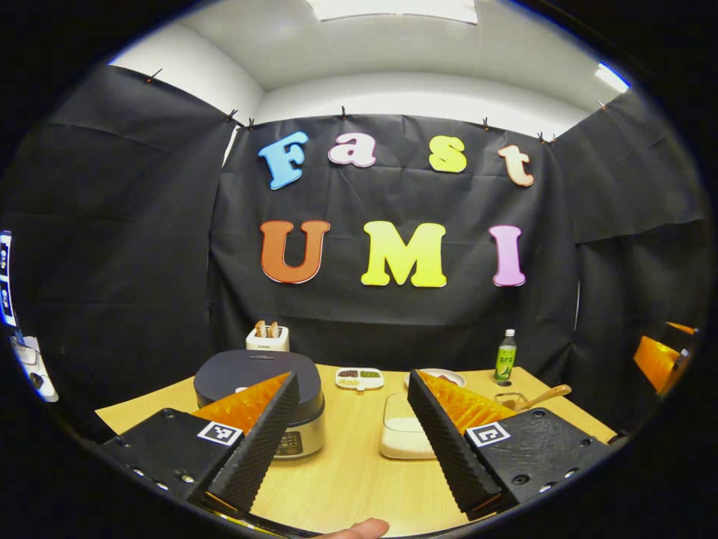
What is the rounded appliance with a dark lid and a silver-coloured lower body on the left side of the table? A rice cooker
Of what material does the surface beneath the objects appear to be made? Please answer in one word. Wood
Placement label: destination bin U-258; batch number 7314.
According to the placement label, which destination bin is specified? Bin U-258
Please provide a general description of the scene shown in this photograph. A pale wooden table holds a rice cooker, a bottle, a clear container with white contents and several small dishes, with the two jaws of a gripper in the foreground. Behind the table hangs a black cloth backdrop bearing large colourful letters that read "Fast UMI". Part of a person's finger or thumb is also visible at the bottom edge.
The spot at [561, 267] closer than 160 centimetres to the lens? yes
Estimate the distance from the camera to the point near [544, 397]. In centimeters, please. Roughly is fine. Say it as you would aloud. thirty-one centimetres
